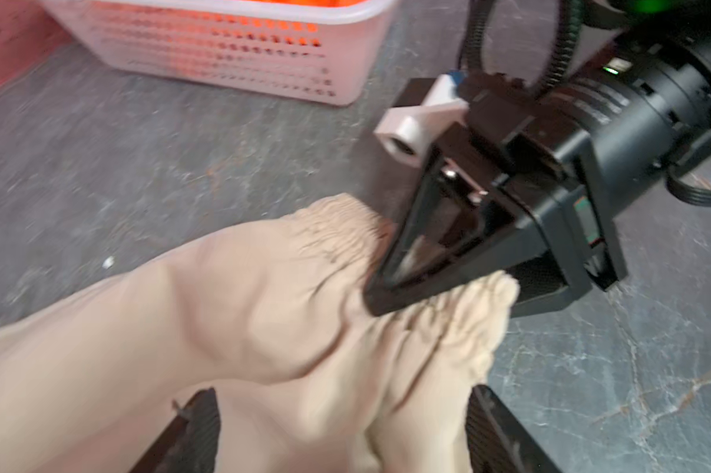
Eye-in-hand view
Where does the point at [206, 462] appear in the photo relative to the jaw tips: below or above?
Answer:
below
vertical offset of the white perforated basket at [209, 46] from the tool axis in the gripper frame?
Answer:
1.4 in up
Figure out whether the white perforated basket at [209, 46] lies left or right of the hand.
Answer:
left
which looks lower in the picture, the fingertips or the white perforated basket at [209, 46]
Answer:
the fingertips
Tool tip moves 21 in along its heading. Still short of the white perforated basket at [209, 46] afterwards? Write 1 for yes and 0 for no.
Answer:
0
